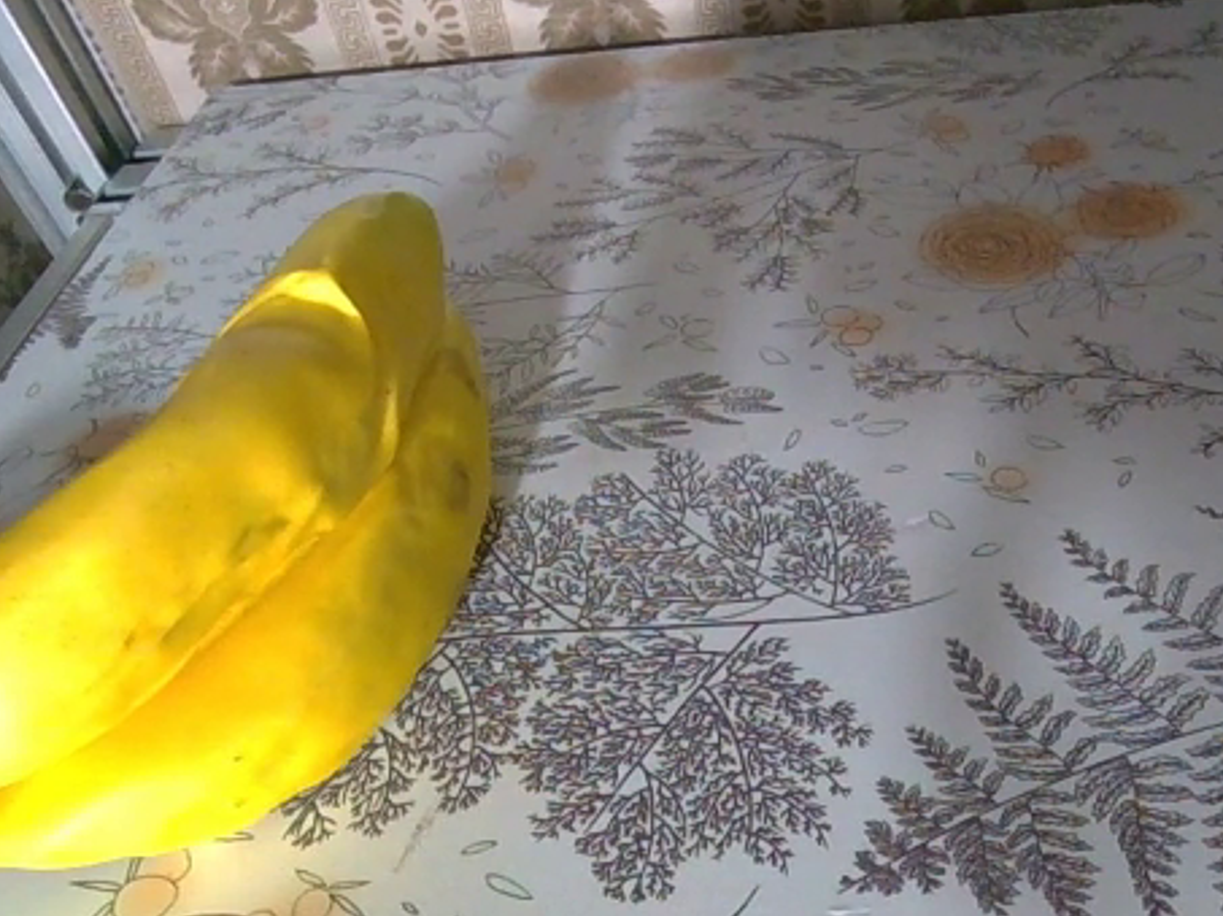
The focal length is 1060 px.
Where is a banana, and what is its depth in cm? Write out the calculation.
Location: (44, 641)
Edges: (113, 452), (252, 599)
Apparent span = sqrt((252 - 113)^2 + (599 - 452)^2) = 202 px
Real span ≈ 2.9 cm
Depth = focal length * real span / apparent span = 1060 * 2.9 / 202 = 15.2 cm
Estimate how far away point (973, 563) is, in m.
0.21
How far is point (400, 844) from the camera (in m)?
0.18
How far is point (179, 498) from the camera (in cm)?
15.5
